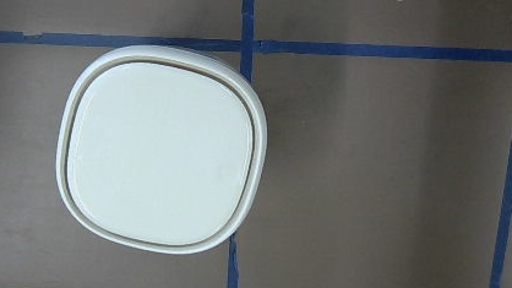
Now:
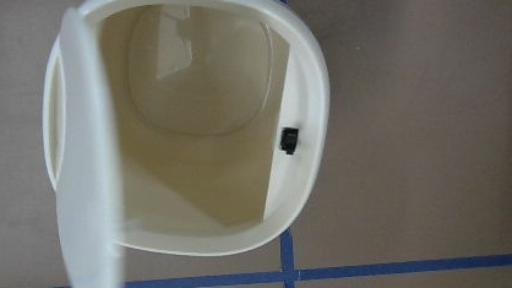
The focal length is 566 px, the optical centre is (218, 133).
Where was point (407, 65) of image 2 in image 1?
[341, 140]
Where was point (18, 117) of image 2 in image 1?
[30, 142]
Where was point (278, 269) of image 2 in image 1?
out of view
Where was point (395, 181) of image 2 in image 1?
[326, 235]
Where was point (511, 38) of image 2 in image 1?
[423, 129]
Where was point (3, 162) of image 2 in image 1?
[10, 178]
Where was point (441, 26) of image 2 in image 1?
[369, 113]
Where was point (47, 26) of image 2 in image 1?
[64, 74]
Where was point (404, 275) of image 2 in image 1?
out of view
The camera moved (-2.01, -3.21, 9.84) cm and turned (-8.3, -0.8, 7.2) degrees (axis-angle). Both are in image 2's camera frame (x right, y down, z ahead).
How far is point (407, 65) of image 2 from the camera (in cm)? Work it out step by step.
Same point in image 1: (341, 140)
Lens distortion: small
Without the rotation = (341, 140) rotated by (8.3, 0.8, -7.2) degrees = (345, 41)
Parallax in x = 345 - 407 = -62 px
Pixels from centre = 345 - 218 = 127 px
Depth = (focal length * move right - pixels from centre * move ahead) / parallax = (566 * (-2.01) - 127 * 9.84) / (-62) = (-1137.66 - 1249.68) / (-62) = -2387.34 / (-62) = 38.5 cm
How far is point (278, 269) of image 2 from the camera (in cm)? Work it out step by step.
Same point in image 1: out of view, so can't triangulate
Depth by eye: about 44.7 cm
